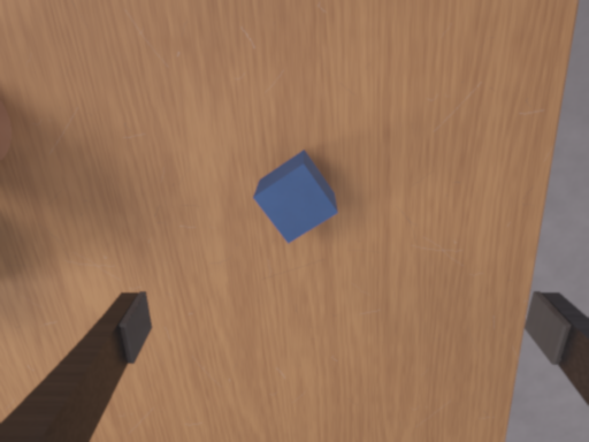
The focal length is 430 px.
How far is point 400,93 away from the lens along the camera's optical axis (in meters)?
0.190

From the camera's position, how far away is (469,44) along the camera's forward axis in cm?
18.2

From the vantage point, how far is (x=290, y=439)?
0.896ft

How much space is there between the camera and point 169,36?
0.184 metres

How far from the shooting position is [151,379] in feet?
0.846

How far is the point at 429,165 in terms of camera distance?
0.202m

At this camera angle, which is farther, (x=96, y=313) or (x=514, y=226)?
(x=96, y=313)

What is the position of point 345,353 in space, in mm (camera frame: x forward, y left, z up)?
(246, -30, -77)

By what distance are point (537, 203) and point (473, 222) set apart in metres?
0.031

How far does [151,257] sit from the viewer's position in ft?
0.741

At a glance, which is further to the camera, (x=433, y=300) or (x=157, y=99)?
(x=433, y=300)

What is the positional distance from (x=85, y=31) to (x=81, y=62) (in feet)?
0.044

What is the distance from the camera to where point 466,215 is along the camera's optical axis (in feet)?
0.694

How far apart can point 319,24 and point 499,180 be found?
11.1cm

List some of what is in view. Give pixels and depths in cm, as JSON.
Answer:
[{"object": "block", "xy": [296, 197], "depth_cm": 18.3}]

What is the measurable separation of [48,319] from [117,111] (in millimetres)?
130

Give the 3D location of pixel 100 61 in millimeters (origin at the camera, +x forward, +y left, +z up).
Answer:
(189, 86, 71)

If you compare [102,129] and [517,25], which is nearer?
[517,25]
